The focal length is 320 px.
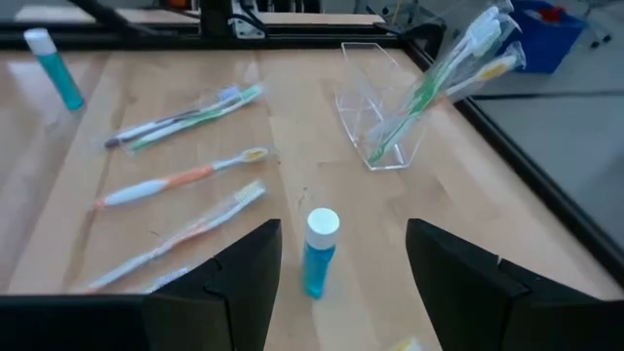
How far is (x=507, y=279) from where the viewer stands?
0.064 metres

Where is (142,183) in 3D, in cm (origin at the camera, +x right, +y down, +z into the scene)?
(-17.7, 0.7, 32.5)

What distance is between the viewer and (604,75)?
2723 millimetres

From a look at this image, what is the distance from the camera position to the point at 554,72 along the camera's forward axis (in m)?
2.689

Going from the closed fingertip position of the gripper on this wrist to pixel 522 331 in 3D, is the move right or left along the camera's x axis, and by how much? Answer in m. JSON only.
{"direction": "right", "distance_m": 0.027}

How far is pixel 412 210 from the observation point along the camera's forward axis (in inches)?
13.72

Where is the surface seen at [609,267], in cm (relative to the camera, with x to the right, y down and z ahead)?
(29.8, 9.1, 31.4)

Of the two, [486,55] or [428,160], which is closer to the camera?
[486,55]

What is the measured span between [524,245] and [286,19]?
0.582 meters

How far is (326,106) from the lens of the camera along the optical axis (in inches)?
18.46

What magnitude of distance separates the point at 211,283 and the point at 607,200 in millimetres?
2234

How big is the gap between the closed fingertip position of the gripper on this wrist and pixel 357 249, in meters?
0.208

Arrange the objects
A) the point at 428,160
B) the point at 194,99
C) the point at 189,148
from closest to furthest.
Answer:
1. the point at 189,148
2. the point at 428,160
3. the point at 194,99

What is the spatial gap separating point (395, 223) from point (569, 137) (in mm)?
2328

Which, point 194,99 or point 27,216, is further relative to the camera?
point 194,99

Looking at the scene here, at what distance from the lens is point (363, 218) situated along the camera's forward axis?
33.4 cm

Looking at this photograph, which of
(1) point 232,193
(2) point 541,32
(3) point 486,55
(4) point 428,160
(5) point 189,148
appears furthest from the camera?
(2) point 541,32

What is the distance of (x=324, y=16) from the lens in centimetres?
70.4

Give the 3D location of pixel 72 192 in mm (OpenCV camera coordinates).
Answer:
(-245, 15, 318)

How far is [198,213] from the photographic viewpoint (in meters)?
0.317

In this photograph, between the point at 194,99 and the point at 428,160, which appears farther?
the point at 194,99

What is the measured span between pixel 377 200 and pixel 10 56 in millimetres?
590

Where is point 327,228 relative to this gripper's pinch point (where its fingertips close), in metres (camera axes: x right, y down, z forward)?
(-0.001, 0.016, 0.103)

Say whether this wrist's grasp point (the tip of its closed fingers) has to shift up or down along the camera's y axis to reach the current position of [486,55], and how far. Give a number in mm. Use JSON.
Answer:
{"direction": "up", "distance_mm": 129}

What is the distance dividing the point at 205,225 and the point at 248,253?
9.65 inches

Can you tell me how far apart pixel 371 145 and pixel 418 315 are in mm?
193

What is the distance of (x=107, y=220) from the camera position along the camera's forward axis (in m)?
0.300
